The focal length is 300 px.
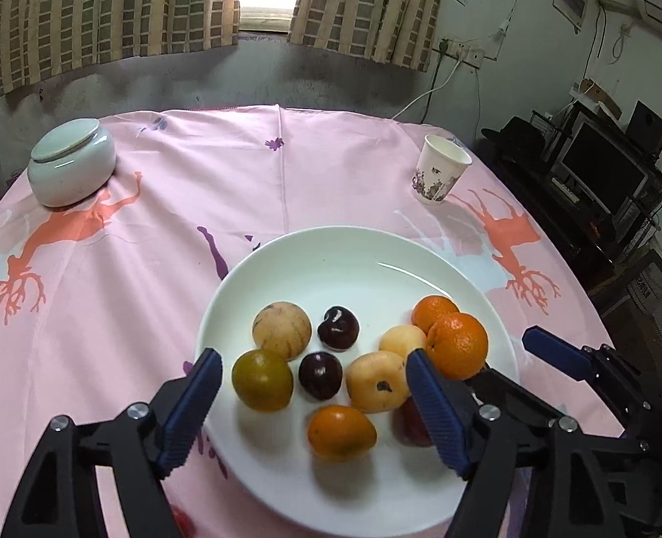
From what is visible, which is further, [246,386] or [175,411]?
[246,386]

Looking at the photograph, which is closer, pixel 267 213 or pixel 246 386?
pixel 246 386

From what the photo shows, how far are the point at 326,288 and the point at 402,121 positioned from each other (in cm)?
101.6

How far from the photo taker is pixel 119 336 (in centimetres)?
19.2

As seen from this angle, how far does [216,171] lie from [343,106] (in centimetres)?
80.7

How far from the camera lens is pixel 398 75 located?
913mm

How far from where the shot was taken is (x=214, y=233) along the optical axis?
0.282m

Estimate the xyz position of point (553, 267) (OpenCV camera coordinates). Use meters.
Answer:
(0.336, -0.003, 0.358)

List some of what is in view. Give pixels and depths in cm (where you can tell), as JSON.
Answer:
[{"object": "pale lidded ceramic jar", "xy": [73, 161], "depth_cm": 24.0}, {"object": "white plate", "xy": [362, 266], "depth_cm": 27.9}, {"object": "small red fruit", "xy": [184, 523]}, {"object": "paper cup", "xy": [439, 169], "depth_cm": 35.8}]

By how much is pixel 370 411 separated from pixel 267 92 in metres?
1.016

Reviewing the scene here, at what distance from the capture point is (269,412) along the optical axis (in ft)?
0.599

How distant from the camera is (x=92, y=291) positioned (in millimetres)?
208

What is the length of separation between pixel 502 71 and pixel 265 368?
1.429 meters

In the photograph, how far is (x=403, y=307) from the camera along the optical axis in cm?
26.7

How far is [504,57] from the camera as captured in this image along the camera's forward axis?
2.865 ft

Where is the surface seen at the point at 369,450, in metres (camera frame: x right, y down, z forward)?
(0.028, 0.125, 0.179)

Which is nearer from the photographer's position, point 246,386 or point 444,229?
point 246,386

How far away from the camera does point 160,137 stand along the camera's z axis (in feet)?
1.257
